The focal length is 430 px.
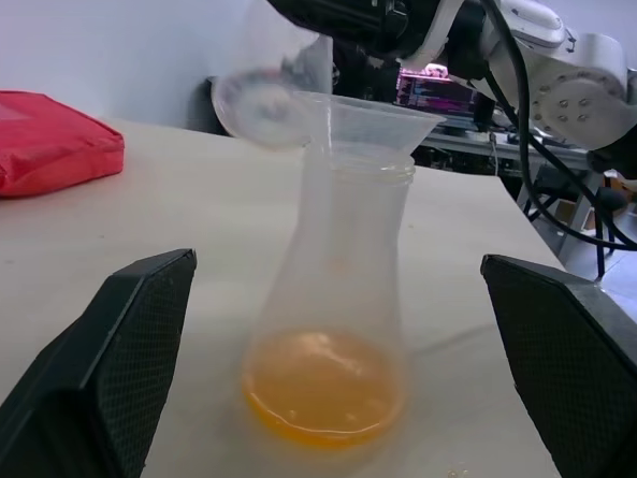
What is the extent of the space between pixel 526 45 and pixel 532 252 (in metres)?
0.262

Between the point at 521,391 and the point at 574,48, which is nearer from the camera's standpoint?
the point at 521,391

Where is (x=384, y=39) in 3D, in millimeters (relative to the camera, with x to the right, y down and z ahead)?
(36, -110, 232)

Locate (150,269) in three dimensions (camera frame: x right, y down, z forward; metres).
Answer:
(-0.031, 0.006, 0.078)

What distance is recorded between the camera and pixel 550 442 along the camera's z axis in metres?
0.076

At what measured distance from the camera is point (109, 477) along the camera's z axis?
0.062 m

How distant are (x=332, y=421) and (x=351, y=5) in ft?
0.693

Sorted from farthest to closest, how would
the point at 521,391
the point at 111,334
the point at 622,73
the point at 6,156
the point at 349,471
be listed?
the point at 6,156 > the point at 622,73 > the point at 349,471 > the point at 521,391 > the point at 111,334

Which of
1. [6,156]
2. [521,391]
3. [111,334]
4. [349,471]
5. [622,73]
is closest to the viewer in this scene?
[111,334]

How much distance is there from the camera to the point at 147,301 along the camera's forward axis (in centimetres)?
7.1

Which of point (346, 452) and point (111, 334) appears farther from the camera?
point (346, 452)

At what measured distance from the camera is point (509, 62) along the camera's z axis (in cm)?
25.8

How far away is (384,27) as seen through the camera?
0.227 meters

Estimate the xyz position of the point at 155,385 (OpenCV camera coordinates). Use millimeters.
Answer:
(-29, 26, 74)

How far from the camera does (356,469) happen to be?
0.188m

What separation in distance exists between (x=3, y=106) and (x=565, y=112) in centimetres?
58.1

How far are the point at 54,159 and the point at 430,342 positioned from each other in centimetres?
42.7

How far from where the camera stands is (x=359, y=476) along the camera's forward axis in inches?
7.28

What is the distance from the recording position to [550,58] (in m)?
0.252

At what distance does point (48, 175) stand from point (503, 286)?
0.493 meters

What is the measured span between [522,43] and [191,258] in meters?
0.245

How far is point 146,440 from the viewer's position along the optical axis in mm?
71

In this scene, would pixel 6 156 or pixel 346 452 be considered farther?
pixel 6 156
